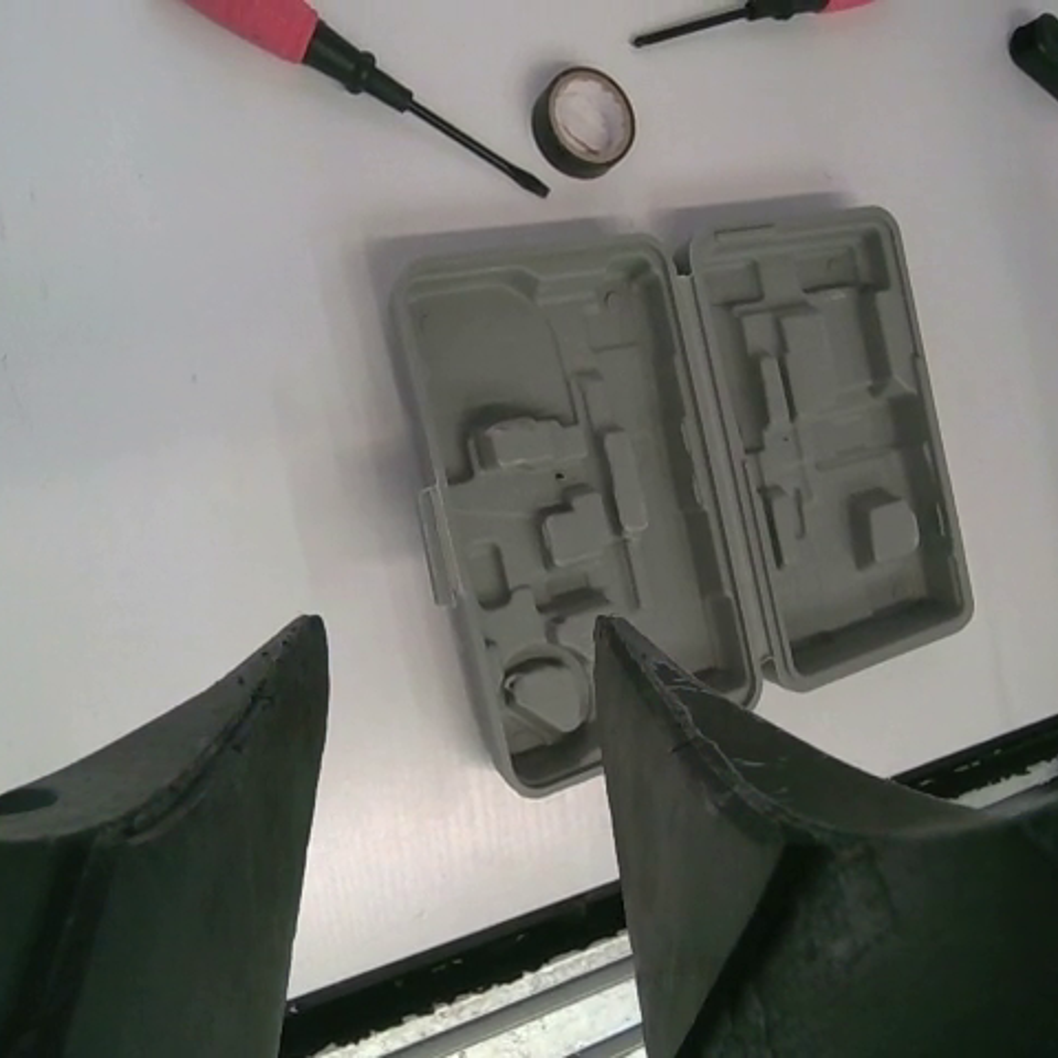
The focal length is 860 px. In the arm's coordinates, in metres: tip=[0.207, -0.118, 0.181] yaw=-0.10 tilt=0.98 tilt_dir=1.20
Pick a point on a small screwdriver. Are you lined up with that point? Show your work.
Small screwdriver: at (653, 38)
Spot straight below the gripper: (290, 609)
Offset right in the image ≈ 0.155 m
Offset up in the image ≈ 0.247 m
Image right, in the arm's axes = (cos(yaw), sin(yaw)) = (cos(-0.10), sin(-0.10)) = (0.995, -0.100)
Image up, in the arm's axes = (-sin(yaw), cos(yaw)) = (0.100, 0.995)
Move = offset right × image right + offset up × image up = 0.155 × (0.995, -0.100) + 0.247 × (0.100, 0.995) = (0.179, 0.230) m
Target = tip + move = (0.207, -0.118) + (0.179, 0.230) = (0.386, 0.112) m
Distance to move = √(0.179² + 0.230²) = 0.291 m
Lined up (within 0.02 m)? 0.291 ≥ 0.02, so no
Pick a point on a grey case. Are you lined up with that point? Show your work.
Grey case: at (693, 450)
Spot straight below the gripper: (290, 609)
Offset right in the image ≈ 0.160 m
Offset up in the image ≈ 0.062 m
Image right, in the arm's axes = (cos(yaw), sin(yaw)) = (cos(-0.10), sin(-0.10)) = (0.995, -0.100)
Image up, in the arm's axes = (-sin(yaw), cos(yaw)) = (0.100, 0.995)
Move = offset right × image right + offset up × image up = 0.160 × (0.995, -0.100) + 0.062 × (0.100, 0.995) = (0.165, 0.046) m
Target = tip + move = (0.207, -0.118) + (0.165, 0.046) = (0.372, -0.072) m
Distance to move = √(0.165² + 0.046²) = 0.171 m
Lined up (within 0.02 m)? 0.171 ≥ 0.02, so no
